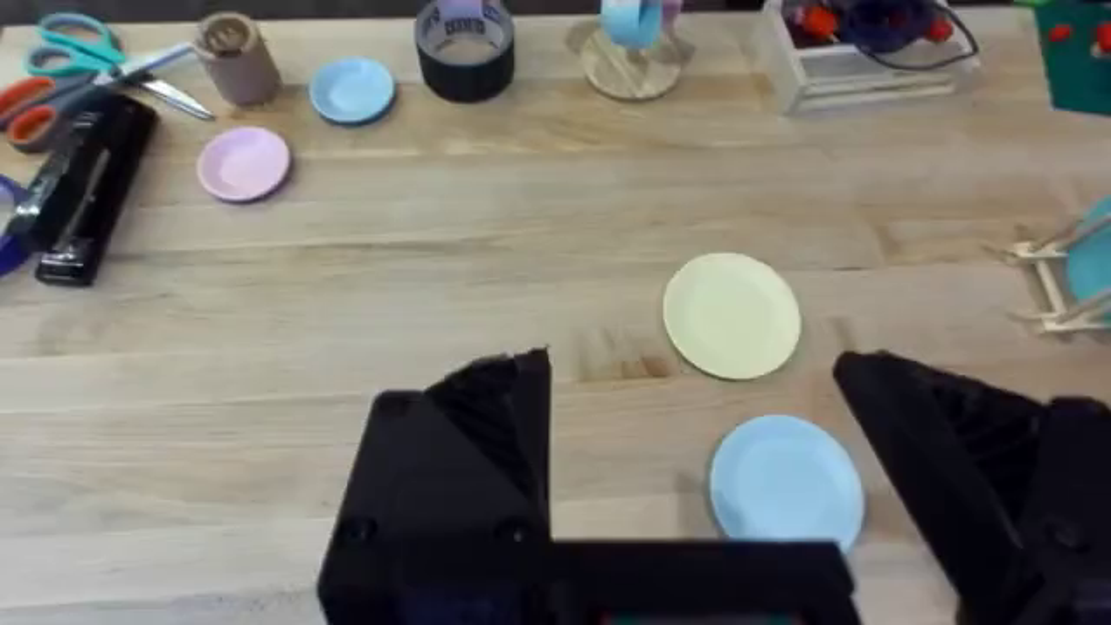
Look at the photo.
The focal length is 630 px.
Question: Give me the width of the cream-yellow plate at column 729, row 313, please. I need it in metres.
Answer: 0.118 metres

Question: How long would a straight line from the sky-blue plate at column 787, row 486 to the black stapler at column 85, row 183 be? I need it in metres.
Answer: 0.615 metres

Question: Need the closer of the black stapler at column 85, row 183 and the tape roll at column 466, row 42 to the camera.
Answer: the black stapler

